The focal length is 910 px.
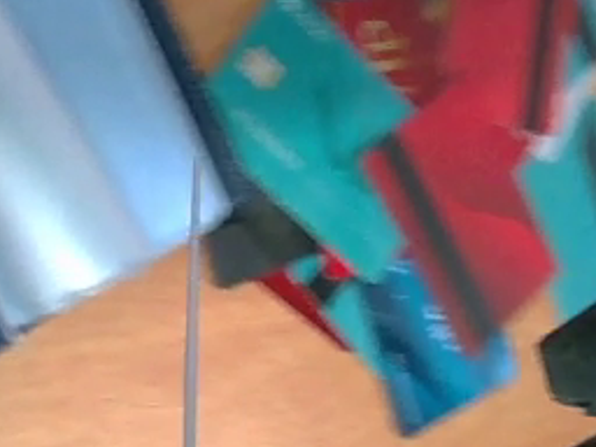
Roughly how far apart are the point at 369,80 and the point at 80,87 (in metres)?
0.099

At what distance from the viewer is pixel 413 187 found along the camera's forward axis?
0.310 metres

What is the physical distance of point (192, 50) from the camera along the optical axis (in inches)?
10.66

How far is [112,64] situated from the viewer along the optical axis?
248 millimetres

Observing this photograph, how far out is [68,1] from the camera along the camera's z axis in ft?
0.793

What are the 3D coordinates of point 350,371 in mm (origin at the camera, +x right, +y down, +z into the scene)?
(17, 49, 304)

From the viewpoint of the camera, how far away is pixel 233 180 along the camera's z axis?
27.4 centimetres

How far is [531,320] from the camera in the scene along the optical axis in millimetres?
345

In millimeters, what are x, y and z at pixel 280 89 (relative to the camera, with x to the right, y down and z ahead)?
(-6, -40, 284)

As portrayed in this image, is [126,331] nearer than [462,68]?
Yes

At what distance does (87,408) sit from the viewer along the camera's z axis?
25.5 cm

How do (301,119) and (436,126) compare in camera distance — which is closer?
(301,119)

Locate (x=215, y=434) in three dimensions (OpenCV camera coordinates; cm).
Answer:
(-2.6, 6.5, 27.8)

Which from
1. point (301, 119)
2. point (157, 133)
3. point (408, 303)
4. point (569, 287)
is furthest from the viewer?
point (569, 287)

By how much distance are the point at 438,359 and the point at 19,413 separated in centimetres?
14.7

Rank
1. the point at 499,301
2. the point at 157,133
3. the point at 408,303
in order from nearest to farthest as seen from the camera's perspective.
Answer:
the point at 157,133 < the point at 408,303 < the point at 499,301

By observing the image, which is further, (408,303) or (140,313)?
(408,303)

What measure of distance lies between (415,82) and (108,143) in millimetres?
112

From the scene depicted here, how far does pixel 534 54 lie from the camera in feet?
1.110

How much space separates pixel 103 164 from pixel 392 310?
0.115 meters

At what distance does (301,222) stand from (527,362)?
113 millimetres

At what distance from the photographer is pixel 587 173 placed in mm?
357
